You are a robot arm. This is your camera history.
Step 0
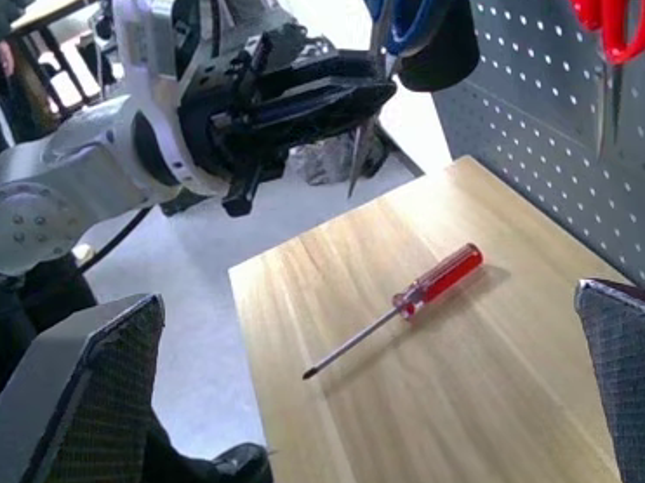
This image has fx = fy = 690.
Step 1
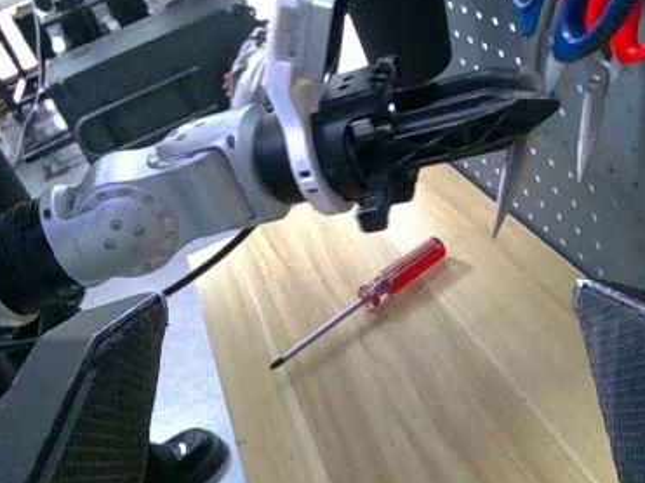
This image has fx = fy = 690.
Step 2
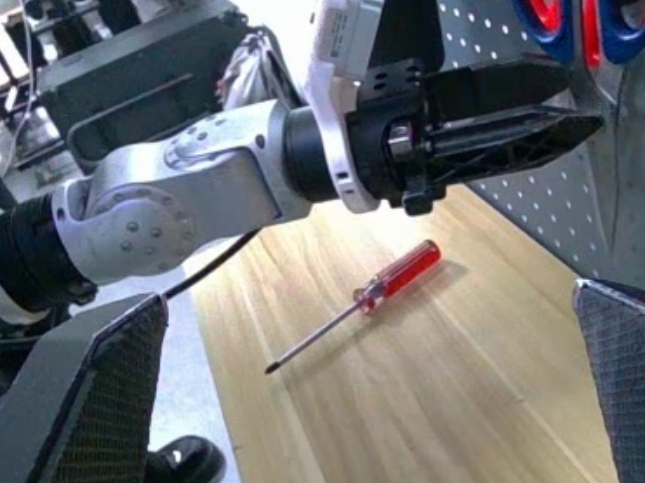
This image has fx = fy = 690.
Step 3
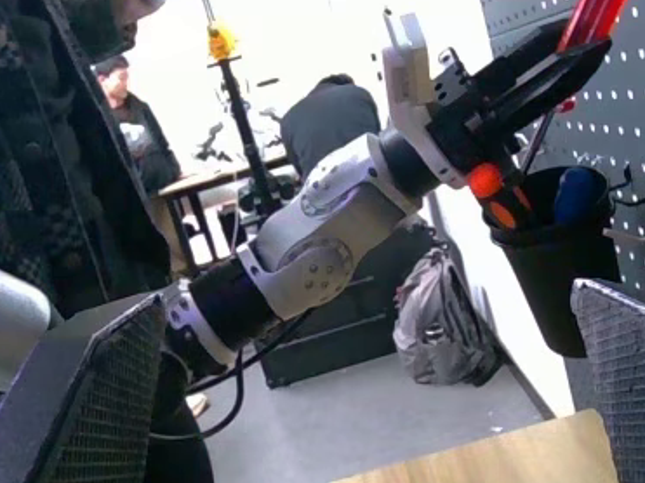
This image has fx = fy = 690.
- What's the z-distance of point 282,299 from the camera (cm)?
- About 44.7 centimeters
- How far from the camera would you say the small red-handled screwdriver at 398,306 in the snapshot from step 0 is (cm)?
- About 55.4 centimeters
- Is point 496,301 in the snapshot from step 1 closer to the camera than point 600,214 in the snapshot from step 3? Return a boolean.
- False
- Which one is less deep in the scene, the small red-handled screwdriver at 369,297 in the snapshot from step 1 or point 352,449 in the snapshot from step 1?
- Point 352,449 in the snapshot from step 1
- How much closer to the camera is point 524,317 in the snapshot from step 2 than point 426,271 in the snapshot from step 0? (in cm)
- 10.4 centimeters
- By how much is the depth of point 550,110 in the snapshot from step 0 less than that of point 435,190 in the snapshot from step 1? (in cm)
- 18.5 centimeters
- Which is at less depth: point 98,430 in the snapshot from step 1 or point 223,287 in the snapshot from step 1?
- Point 98,430 in the snapshot from step 1
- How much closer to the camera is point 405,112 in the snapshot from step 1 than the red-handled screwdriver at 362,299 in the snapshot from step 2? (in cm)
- 21.0 centimeters
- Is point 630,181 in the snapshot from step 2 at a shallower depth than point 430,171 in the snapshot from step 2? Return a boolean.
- False
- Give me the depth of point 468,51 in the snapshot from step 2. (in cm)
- About 54.7 centimeters
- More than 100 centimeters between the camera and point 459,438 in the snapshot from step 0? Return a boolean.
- False
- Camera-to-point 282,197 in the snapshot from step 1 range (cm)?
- About 36.7 centimeters
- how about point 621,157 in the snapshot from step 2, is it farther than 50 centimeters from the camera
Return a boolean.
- False
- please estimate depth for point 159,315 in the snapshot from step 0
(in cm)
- About 10.3 centimeters
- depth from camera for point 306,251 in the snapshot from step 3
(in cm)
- About 43.6 centimeters
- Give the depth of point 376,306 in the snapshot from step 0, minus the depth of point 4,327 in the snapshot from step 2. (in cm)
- 21.3 centimeters
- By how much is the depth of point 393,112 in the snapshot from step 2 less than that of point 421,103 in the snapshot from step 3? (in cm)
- 6.2 centimeters
